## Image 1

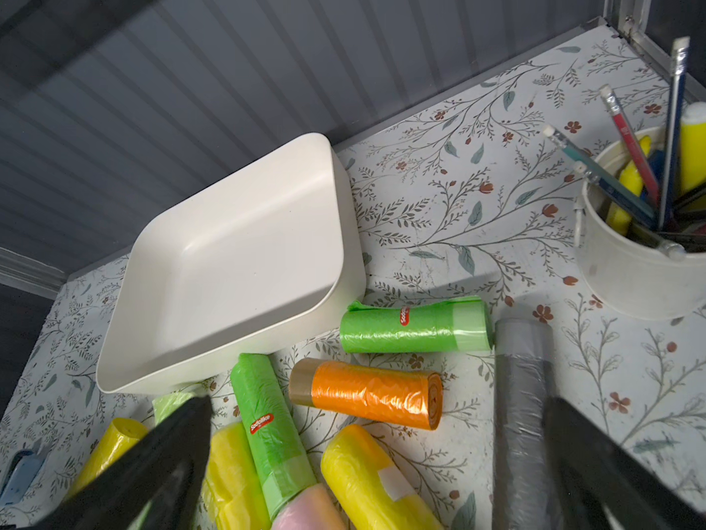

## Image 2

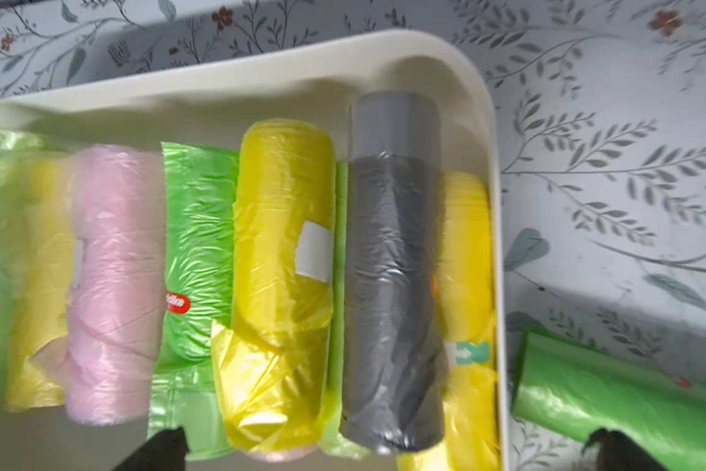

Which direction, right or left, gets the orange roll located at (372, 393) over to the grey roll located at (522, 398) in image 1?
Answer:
right
